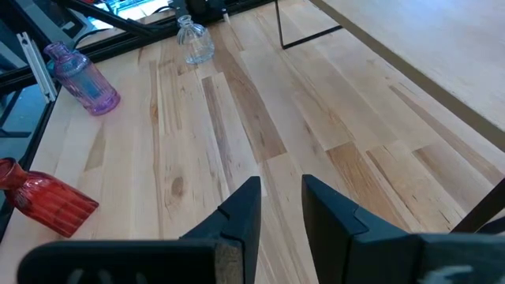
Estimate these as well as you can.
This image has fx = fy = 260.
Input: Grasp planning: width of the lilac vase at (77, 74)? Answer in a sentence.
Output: That'd be about 61 millimeters.
